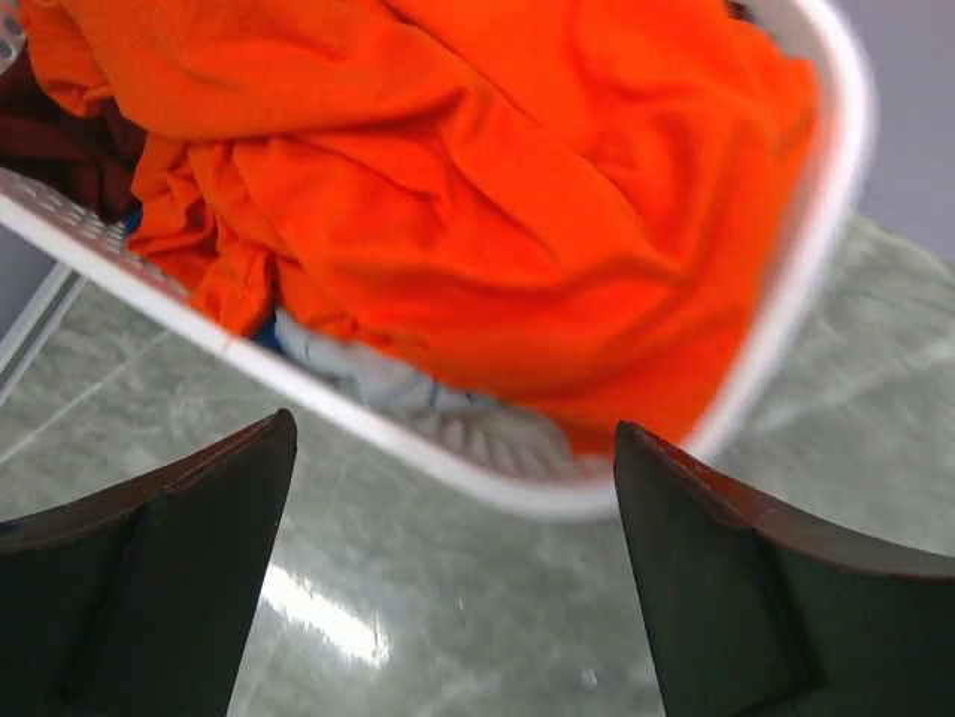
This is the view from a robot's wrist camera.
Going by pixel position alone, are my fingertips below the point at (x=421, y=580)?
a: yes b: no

b

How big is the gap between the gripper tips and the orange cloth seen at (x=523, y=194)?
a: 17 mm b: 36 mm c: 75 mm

c

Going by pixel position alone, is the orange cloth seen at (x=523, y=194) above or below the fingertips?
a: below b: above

b

